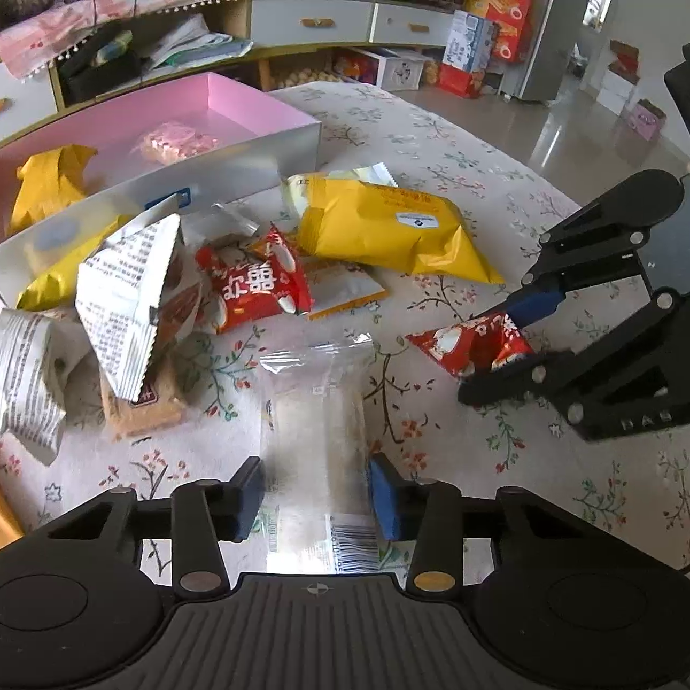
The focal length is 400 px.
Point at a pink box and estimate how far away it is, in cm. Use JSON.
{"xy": [269, 141], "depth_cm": 23.9}
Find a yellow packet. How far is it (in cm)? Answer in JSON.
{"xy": [402, 230], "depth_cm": 19.9}
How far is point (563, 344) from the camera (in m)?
0.219
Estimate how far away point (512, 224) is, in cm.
28.4
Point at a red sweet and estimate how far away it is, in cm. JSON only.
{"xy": [485, 343], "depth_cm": 17.4}
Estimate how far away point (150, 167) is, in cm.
28.7
